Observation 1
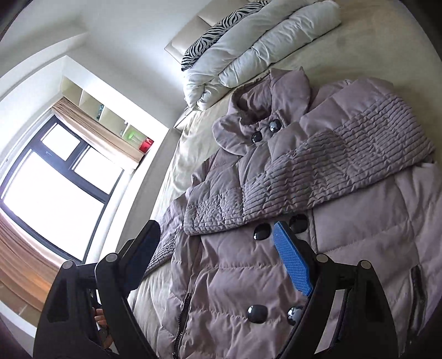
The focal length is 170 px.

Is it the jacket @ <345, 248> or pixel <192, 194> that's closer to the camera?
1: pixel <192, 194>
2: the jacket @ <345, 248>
2
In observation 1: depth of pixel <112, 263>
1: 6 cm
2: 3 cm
1
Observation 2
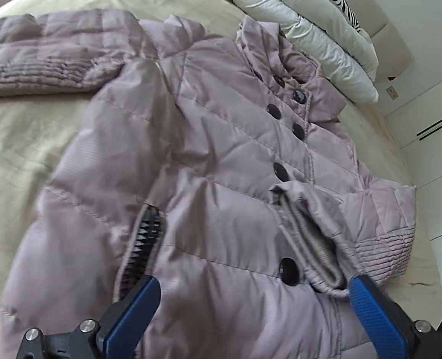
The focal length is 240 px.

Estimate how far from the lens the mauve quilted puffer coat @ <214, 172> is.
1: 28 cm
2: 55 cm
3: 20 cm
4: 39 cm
3
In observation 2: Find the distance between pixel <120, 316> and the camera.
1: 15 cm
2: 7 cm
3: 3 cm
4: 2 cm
2
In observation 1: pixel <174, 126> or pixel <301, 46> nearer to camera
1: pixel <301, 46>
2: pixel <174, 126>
1
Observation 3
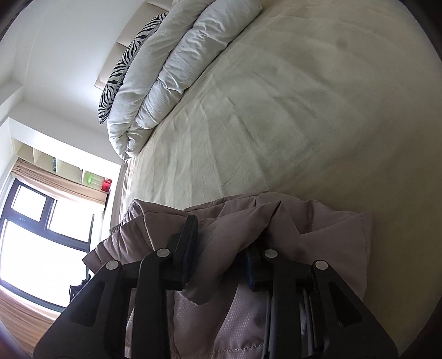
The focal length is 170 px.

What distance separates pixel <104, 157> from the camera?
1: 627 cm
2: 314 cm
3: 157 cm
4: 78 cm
3
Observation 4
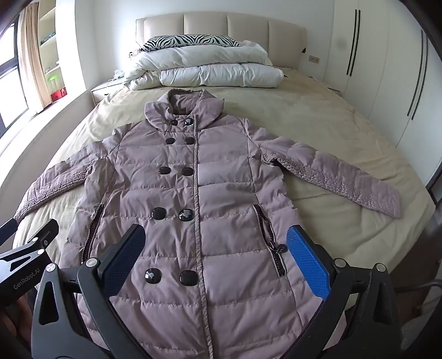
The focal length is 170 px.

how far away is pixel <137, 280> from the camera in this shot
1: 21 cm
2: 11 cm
1
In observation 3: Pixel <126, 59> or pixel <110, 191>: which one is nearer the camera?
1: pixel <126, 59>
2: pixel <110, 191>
1
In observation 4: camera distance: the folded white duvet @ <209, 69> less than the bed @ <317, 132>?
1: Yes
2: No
2
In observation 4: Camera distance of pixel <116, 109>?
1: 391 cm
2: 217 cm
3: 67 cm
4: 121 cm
3
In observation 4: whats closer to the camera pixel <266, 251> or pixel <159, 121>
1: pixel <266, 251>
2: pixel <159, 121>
1
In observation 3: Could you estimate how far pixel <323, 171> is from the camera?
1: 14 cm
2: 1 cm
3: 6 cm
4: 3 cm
1
